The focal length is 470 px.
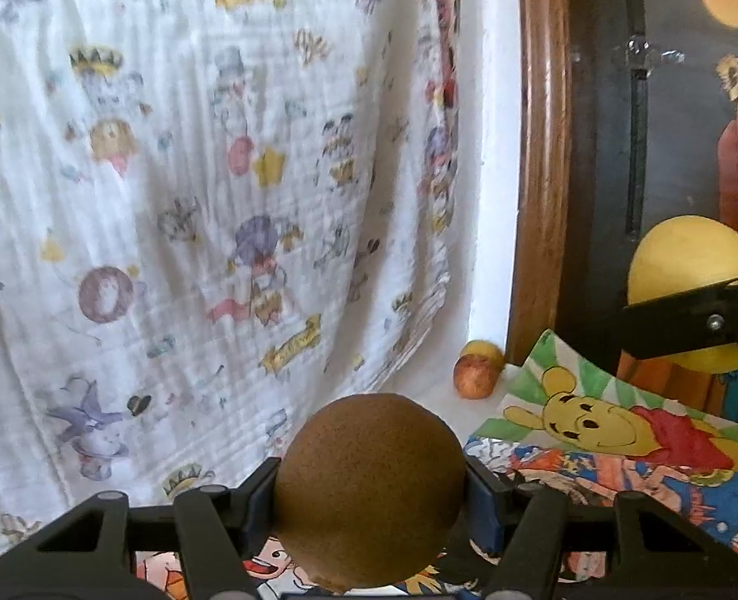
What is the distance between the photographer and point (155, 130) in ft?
0.85

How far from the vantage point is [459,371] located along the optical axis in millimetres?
645

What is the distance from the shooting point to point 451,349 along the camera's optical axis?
72.1 centimetres

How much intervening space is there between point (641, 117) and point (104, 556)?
93.0 centimetres

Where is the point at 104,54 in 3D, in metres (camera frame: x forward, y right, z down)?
(0.224, -0.157, -0.153)

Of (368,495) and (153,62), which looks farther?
(153,62)

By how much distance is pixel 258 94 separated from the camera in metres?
0.32

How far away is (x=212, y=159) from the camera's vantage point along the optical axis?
0.976ft

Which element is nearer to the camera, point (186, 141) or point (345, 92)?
point (186, 141)

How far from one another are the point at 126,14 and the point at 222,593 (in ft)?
1.02

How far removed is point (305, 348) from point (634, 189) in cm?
69.0

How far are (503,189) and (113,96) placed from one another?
578mm

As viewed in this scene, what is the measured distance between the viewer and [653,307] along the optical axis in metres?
0.13

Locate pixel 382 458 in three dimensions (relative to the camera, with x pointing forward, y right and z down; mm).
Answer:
(115, 3, 40)

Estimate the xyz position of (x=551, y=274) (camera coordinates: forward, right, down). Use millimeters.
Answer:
(665, 271, -43)

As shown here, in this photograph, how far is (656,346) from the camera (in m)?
0.13

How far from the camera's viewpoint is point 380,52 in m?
0.40

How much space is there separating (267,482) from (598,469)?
450 mm

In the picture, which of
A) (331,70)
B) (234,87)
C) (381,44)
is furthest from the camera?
(381,44)

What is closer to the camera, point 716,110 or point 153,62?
point 153,62

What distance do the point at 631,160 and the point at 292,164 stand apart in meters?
0.68

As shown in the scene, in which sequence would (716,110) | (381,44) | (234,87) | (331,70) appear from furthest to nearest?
(716,110) → (381,44) → (331,70) → (234,87)

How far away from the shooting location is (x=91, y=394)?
251 mm
